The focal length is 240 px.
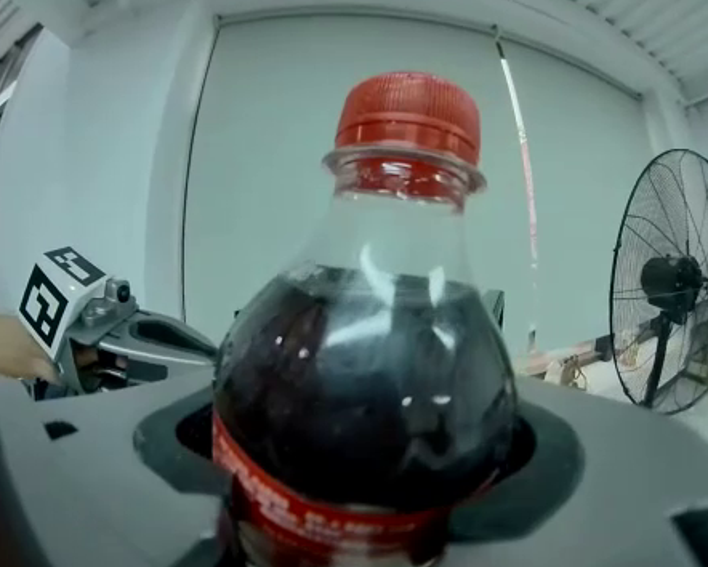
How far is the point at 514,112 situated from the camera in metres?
0.939

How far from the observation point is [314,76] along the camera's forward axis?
2.814ft

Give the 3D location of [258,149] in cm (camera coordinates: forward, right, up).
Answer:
(89.7, -41.8, 56.4)

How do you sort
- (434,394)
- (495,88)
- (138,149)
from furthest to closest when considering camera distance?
(495,88) → (138,149) → (434,394)

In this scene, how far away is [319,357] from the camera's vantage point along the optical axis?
7.3 centimetres

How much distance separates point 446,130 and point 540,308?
1.382 meters

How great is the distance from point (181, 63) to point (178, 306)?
3.620ft

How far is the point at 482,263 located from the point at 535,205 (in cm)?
44.2

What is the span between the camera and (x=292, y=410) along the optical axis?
7.2 centimetres

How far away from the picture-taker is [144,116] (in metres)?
0.634

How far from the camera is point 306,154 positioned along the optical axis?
2.995 feet

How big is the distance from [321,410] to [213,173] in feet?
3.761

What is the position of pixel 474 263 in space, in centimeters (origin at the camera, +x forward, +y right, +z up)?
(102.8, 54.7, 7.8)

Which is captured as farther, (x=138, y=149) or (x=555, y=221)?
(x=555, y=221)

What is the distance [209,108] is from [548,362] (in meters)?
2.181

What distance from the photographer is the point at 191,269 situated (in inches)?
37.73

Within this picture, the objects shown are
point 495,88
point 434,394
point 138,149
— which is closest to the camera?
point 434,394

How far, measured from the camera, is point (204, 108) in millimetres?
847

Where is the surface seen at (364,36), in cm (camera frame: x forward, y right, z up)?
(83.5, 5.3, 123.5)

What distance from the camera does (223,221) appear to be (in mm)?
934

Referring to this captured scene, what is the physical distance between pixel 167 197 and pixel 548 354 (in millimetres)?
2005

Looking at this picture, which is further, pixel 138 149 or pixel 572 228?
pixel 572 228

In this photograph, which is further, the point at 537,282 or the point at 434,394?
the point at 537,282
